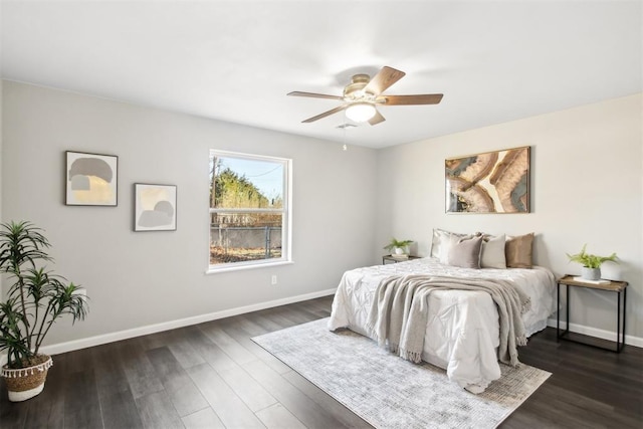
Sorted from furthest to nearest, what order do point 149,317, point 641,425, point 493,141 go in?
point 493,141 → point 149,317 → point 641,425

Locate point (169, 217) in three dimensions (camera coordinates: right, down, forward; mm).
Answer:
(-1760, 35, 3686)

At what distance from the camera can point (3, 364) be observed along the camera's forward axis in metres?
2.68

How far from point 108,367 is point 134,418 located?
36.5 inches

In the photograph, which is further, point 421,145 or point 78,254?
point 421,145

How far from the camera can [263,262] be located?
458cm

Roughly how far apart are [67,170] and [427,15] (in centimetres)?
337

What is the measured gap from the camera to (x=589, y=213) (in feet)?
11.4

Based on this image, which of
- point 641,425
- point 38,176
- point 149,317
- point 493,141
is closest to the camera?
point 641,425

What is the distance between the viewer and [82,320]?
3150mm

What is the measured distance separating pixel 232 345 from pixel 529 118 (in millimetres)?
4328

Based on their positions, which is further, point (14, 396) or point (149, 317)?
point (149, 317)

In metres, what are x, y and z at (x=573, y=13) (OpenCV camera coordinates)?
(1.49, -1.19, 1.88)

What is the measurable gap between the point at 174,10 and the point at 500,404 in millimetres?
3307

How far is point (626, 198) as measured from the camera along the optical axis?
3.25 meters

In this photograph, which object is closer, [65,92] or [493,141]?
[65,92]

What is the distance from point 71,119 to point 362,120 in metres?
2.81

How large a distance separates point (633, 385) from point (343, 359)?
227 centimetres

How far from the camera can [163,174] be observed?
3654 millimetres

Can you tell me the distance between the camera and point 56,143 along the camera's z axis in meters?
3.03

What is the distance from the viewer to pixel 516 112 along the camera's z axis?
3.70 meters

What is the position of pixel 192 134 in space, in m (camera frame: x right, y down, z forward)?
(-1.56, -0.97, 3.85)

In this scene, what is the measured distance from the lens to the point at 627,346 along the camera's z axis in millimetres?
3219
